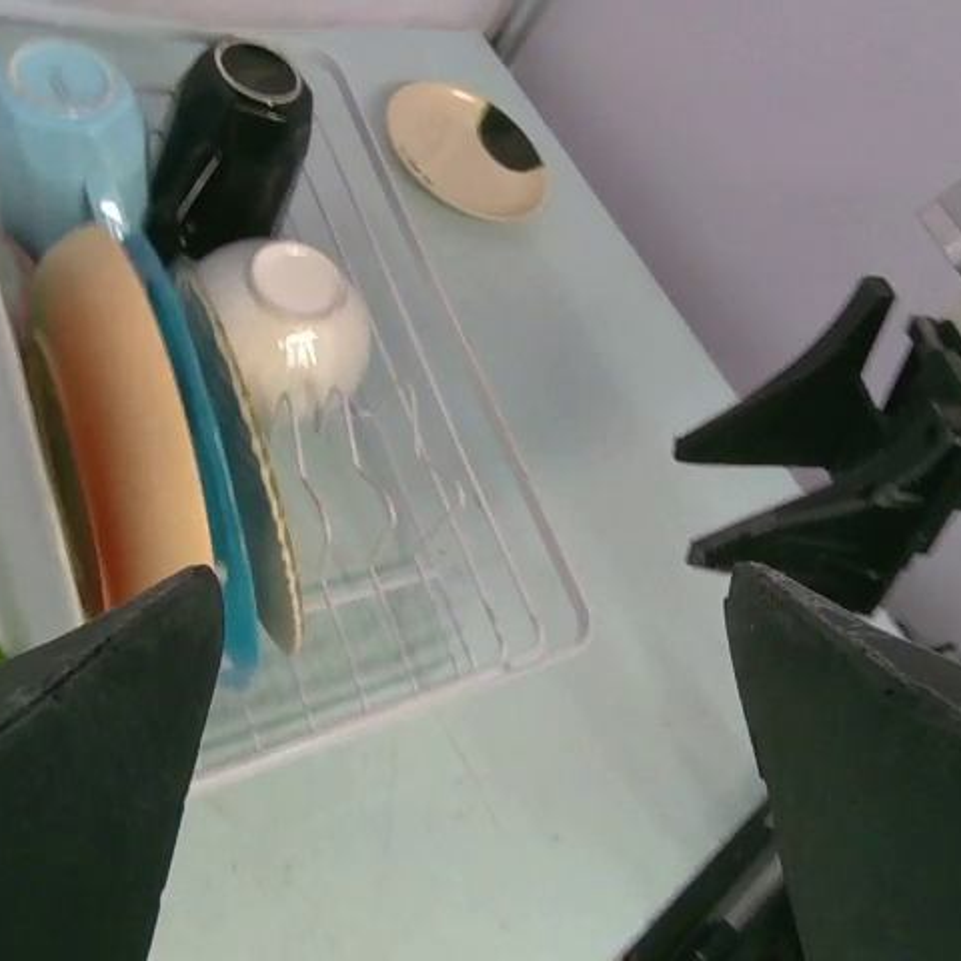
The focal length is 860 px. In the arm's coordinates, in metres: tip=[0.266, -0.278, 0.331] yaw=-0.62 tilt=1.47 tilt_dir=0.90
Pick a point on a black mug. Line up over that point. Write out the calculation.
Black mug: at (233, 151)
Spot straight below the gripper: (134, 861)
Gap right in the image ~ -0.042 m (measured parallel to the ground, though from here the point appears right of the landing spot)
Gap up in the image ~ 0.335 m
Image right, in the arm's axes = (cos(yaw), sin(yaw)) = (cos(-0.62), sin(-0.62)) = (0.814, -0.581)
Image up, in the arm's axes = (-sin(yaw), cos(yaw)) = (0.581, 0.814)
Move = gap right * image right + gap up * image up = -0.042 * (0.814, -0.581) + 0.335 * (0.581, 0.814) = (0.160, 0.297) m
Goal = tip + move = (0.266, -0.278) + (0.160, 0.297) = (0.426, 0.019) m
Length of the move = sqrt(0.160**2 + 0.297**2) = 0.337 m
Lined up before moving (within 0.02 m)? 0.337 >= 0.02, so no
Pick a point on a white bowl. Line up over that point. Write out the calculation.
White bowl: at (281, 299)
Spot straight below the gripper: (134, 861)
Gap right in the image ~ 0.002 m
Gap up in the image ~ 0.266 m
Image right, in the arm's axes = (cos(yaw), sin(yaw)) = (cos(-0.62), sin(-0.62)) = (0.814, -0.581)
Image up, in the arm's axes = (-sin(yaw), cos(yaw)) = (0.581, 0.814)
Move = gap right * image right + gap up * image up = 0.002 * (0.814, -0.581) + 0.266 * (0.581, 0.814) = (0.156, 0.215) m
Goal = tip + move = (0.266, -0.278) + (0.156, 0.215) = (0.422, -0.063) m
Length of the move = sqrt(0.156**2 + 0.215**2) = 0.266 m
Lined up before moving (within 0.02 m)? 0.266 >= 0.02, so no
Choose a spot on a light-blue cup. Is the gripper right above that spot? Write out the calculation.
Light-blue cup: at (63, 119)
Spot straight below the gripper: (134, 861)
Gap right in the image ~ -0.118 m
Gap up in the image ~ 0.291 m
Image right, in the arm's axes = (cos(yaw), sin(yaw)) = (cos(-0.62), sin(-0.62)) = (0.814, -0.581)
Image up, in the arm's axes = (-sin(yaw), cos(yaw)) = (0.581, 0.814)
Move = gap right * image right + gap up * image up = -0.118 * (0.814, -0.581) + 0.291 * (0.581, 0.814) = (0.073, 0.305) m
Goal = tip + move = (0.266, -0.278) + (0.073, 0.305) = (0.339, 0.027) m
Length of the move = sqrt(0.073**2 + 0.305**2) = 0.314 m
Lined up (within 0.02 m)? 0.314 >= 0.02, so no
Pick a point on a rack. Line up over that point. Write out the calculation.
Rack: at (439, 591)
Spot straight below the gripper: (134, 861)
Gap right in the image ~ 0.145 m
Gap up in the image ~ 0.166 m
Image right, in the arm's axes = (cos(yaw), sin(yaw)) = (cos(-0.62), sin(-0.62)) = (0.814, -0.581)
Image up, in the arm's axes = (-sin(yaw), cos(yaw)) = (0.581, 0.814)
Move = gap right * image right + gap up * image up = 0.145 * (0.814, -0.581) + 0.166 * (0.581, 0.814) = (0.214, 0.051) m
Goal = tip + move = (0.266, -0.278) + (0.214, 0.051) = (0.480, -0.227) m
Length of the move = sqrt(0.214**2 + 0.051**2) = 0.220 m
Lined up before moving (within 0.02 m)? 0.220 >= 0.02, so no
